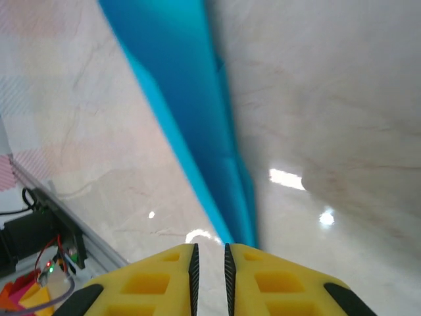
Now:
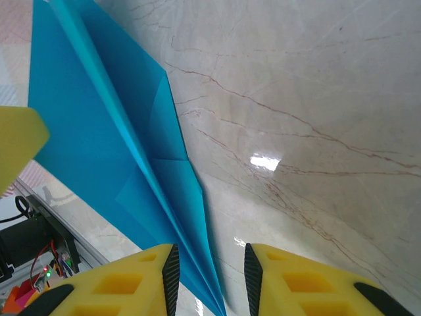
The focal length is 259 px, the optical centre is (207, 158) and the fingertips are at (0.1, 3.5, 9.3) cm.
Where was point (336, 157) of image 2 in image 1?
out of view
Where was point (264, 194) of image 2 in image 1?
[323, 189]
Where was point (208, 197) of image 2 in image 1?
[256, 191]
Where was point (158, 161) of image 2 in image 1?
[203, 156]
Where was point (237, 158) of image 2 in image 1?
[297, 152]
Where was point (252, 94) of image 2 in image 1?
[326, 86]
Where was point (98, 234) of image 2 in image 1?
[114, 228]
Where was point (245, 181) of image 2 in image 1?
[304, 175]
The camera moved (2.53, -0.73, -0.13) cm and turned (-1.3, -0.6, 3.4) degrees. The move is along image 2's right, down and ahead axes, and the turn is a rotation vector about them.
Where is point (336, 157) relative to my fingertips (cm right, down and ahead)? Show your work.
Same point in image 1: out of view, so can't triangulate
Depth: about 7.8 cm
Right of the camera = (x - centre x) * depth / focal length = (336 - 207) * 7.8 / 259 = 3.9 cm
Down from the camera = (y - centre y) * depth / focal length = (157 - 158) * 7.8 / 259 = 0.0 cm
Offset = (right, down, depth) - fingertips = (3.9, 0.0, 7.8) - (0.1, 3.5, 9.3) = (3.8, -3.5, -1.5) cm
Would the fingertips close on that exact spot? no
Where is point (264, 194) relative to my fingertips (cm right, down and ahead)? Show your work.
Same point in image 1: (323, 189)
Lens distortion: small
With the camera's turn undone = (323, 189) rotated by (1.3, 0.6, -3.4) degrees = (327, 176)
Parallax in x = 327 - 264 = 63 px
Pixels from centre = 327 - 207 = 120 px
Depth = (focal length * move right - pixels from centre * move ahead) / parallax = (259 * 2.53 - 120 * (-0.13)) / 63 = (655.27 - (-15.6)) / 63 = 670.87 / 63 = 10.6 cm
Right of the camera = (x - centre x) * depth / focal length = (264 - 207) * 10.6 / 259 = 2.3 cm
Down from the camera = (y - centre y) * depth / focal length = (194 - 158) * 10.6 / 259 = 1.5 cm
Offset = (right, down, depth) - fingertips = (2.3, 1.5, 10.6) - (0.1, 3.5, 9.3) = (2.2, -2.0, 1.3) cm
Would the fingertips close on that exact spot? no
